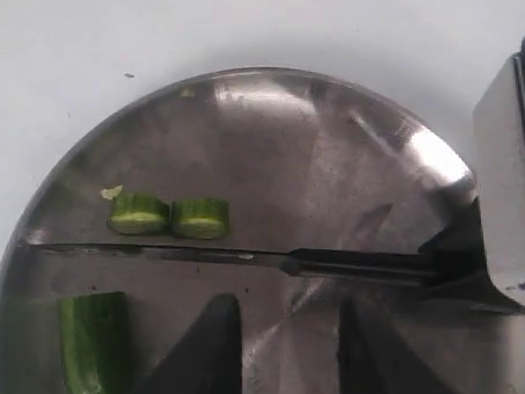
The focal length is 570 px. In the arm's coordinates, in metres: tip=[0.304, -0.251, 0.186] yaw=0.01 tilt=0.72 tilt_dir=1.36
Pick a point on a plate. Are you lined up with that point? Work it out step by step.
Plate: at (321, 163)
Where the gripper would land if it went straight down: (223, 363)
Error right in the image: about 0.049 m
Error up in the image: about 0.104 m
Image right, in the arm's axes = (cos(yaw), sin(yaw)) = (cos(0.01), sin(0.01)) = (1.000, 0.010)
Image up, in the arm's axes = (-sin(yaw), cos(yaw)) = (-0.010, 1.000)
Move = error right * image right + error up * image up = 0.049 * (1.000, 0.010) + 0.104 * (-0.010, 1.000) = (0.048, 0.104) m
Target = tip + move = (0.304, -0.251) + (0.048, 0.104) = (0.352, -0.147) m
Distance to move = sqrt(0.048^2 + 0.104^2) = 0.115 m
Lined up (within 0.02 m)? 0.115 >= 0.02, so no
